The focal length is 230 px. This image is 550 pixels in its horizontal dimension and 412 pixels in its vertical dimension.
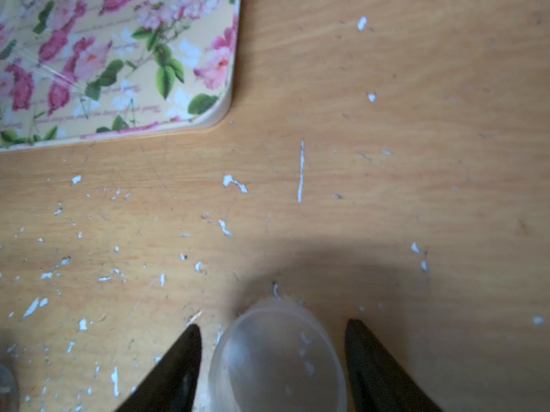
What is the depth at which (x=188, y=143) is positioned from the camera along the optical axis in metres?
0.140

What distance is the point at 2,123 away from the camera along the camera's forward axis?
18.9 centimetres

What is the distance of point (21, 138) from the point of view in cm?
17.9

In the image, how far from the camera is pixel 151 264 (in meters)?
0.129

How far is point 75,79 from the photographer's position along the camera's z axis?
17.6 centimetres

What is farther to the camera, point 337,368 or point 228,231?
point 228,231

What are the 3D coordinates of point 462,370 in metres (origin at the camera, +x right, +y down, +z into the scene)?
(0.069, 0.057, 0.087)

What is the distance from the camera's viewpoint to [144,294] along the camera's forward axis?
12.6 cm

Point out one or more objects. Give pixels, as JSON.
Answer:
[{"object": "clear lid", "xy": [277, 364]}]

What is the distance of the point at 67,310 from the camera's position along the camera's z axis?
5.39 inches

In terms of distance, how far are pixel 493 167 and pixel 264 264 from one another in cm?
10.6

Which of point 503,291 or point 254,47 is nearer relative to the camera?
point 503,291

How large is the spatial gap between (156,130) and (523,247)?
0.188 metres

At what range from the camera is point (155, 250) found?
0.130 metres

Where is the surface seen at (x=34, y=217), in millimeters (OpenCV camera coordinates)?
(-172, 7, 160)

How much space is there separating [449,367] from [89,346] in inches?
6.91

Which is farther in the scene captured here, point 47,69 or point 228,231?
point 47,69
